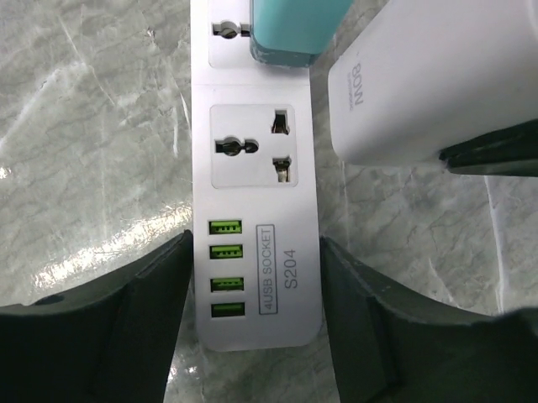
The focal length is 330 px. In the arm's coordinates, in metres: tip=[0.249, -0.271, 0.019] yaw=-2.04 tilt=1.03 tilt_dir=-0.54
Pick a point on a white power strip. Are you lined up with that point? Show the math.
White power strip: at (256, 243)
Spot straight below the gripper: (254, 242)
Offset right in the picture ≈ 0.000 m
Offset up in the picture ≈ -0.001 m
Picture right, in the arm's axes = (cos(yaw), sin(yaw)) = (cos(-2.04), sin(-2.04)) = (-0.452, -0.892)
Picture up, in the arm's axes = (-sin(yaw), cos(yaw)) = (0.892, -0.452)
Move = offset right × picture right + offset up × picture up = 0.000 × (-0.452, -0.892) + (-0.001) × (0.892, -0.452) = (-0.001, 0.000) m
New position = tip + move = (0.249, -0.271) + (-0.001, 0.000) = (0.248, -0.271) m
Length of the move = √((-0.001)² + 0.000²) = 0.001 m
Lined up (within 0.02 m)? 0.001 < 0.02, so yes
